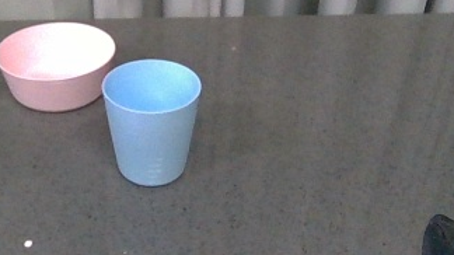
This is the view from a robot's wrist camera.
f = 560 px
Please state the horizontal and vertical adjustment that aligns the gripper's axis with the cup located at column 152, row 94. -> 0.3 cm left, then 15.7 cm down
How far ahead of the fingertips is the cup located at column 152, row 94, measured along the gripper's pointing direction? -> ~33.9 cm
